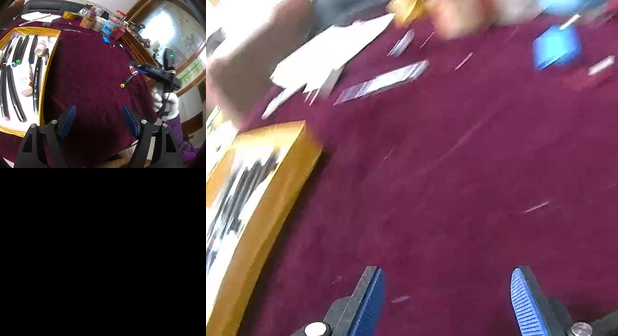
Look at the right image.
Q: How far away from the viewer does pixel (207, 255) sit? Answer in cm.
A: 33.0cm
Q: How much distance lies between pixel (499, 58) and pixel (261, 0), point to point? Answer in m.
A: 2.297m
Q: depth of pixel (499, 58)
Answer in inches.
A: 12.6in
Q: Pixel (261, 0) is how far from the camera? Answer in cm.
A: 178.5cm
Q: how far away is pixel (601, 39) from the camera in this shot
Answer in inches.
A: 10.6in
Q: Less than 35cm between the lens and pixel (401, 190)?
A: yes
